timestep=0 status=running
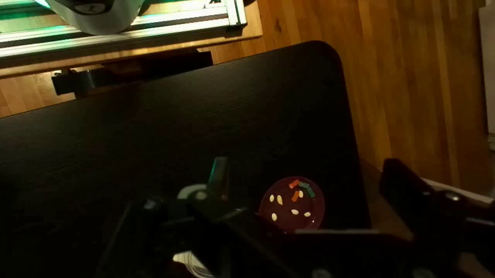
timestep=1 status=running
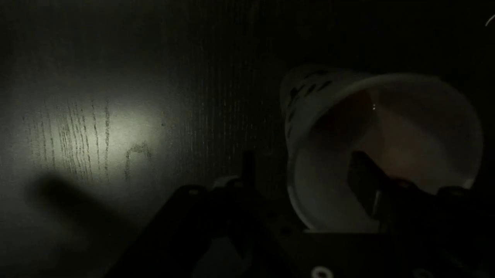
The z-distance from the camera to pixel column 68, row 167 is 13 inches.
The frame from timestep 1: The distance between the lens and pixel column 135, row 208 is 14 inches.
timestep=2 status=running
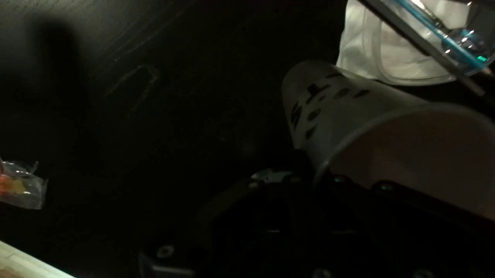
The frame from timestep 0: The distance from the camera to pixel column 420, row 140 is 74 inches.
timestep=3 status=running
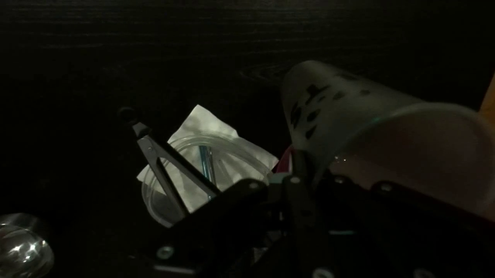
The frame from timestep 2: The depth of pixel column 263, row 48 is 16 inches.
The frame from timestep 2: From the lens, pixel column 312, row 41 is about 16 inches away.
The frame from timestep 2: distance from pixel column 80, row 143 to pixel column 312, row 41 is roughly 15 inches
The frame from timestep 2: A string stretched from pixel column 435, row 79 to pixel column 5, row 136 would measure 26 inches.
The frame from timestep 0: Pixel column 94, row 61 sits 23 inches from the camera.
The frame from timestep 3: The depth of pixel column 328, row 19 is 15 inches.
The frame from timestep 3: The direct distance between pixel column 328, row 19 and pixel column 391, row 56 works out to 4 inches.
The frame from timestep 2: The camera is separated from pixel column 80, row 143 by 18 inches.
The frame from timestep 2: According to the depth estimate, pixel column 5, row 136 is 17 inches from the camera.
